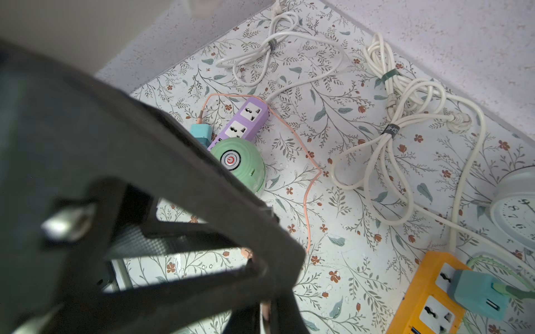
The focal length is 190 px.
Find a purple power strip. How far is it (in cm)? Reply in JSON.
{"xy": [246, 121], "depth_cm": 37.5}
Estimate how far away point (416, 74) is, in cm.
41.8
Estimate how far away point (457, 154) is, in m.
0.350
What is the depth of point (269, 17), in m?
0.520
